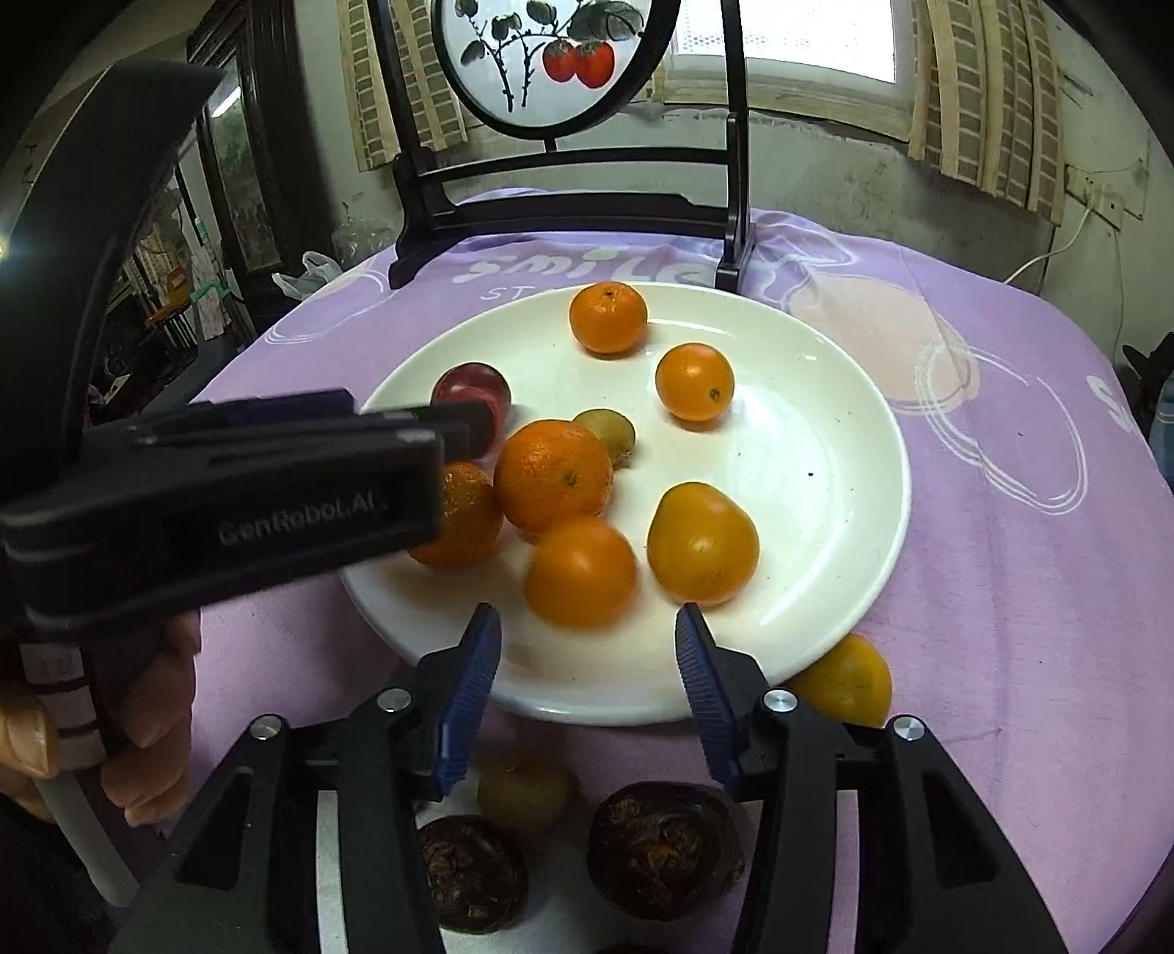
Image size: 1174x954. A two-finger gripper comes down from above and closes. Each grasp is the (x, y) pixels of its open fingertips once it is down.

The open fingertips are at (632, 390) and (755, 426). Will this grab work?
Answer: Yes

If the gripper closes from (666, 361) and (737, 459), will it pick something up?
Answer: Yes

